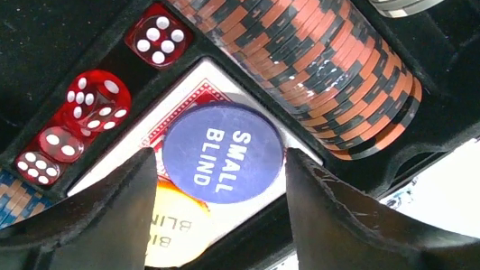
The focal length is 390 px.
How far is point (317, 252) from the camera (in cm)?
9.7
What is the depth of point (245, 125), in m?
0.144
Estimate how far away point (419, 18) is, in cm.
13.6
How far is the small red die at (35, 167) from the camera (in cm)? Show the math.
Physical size ~ 1.7 cm
Edge pixels: (19, 155), (54, 181)
Size in pixels = sqrt((54 - 19)**2 + (181 - 155)**2) = 44 px
Distance = focal length * physical size / size in pixels = 390 * 1.7 / 44 = 15.1 cm
